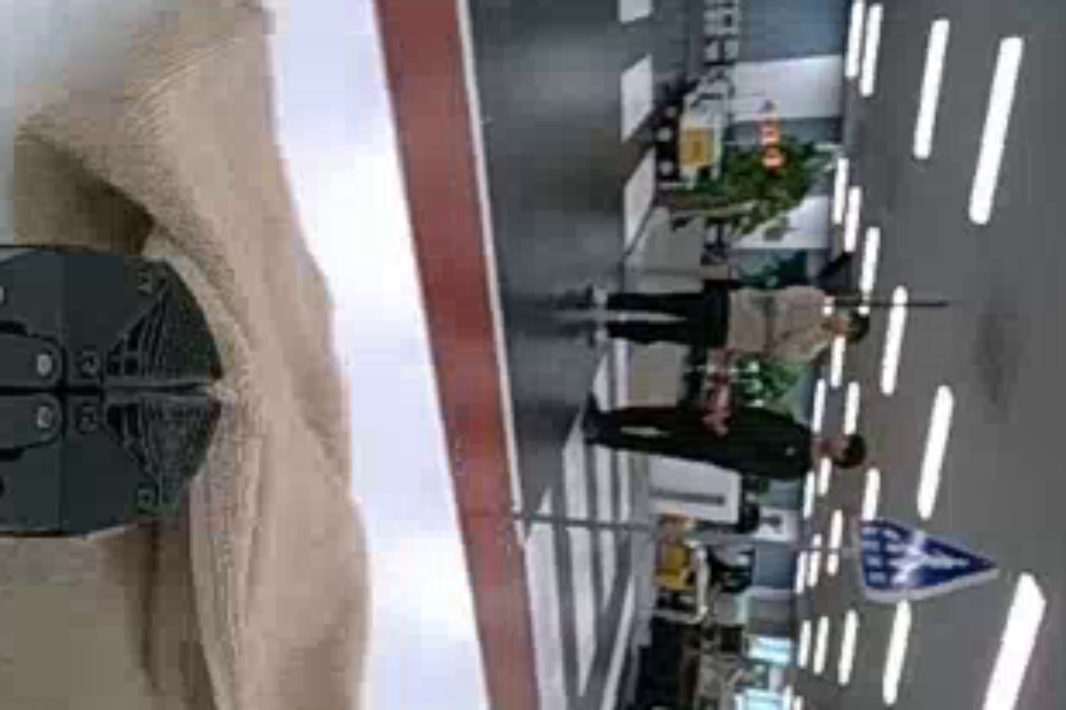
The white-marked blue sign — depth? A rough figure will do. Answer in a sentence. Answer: The white-marked blue sign lies at roughly 3.0 m from the camera.
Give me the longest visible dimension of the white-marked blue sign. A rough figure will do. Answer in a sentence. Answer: At full length, the white-marked blue sign measures close to 0.5 m.
